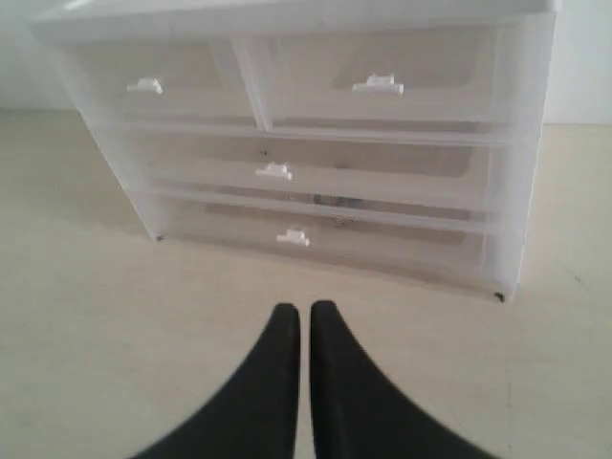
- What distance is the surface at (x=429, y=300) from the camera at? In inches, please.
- 14.7 in
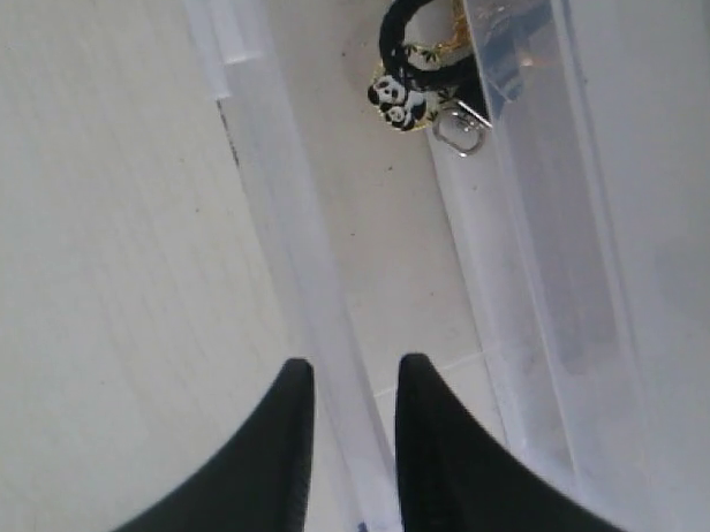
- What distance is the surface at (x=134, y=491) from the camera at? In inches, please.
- 6.7 in
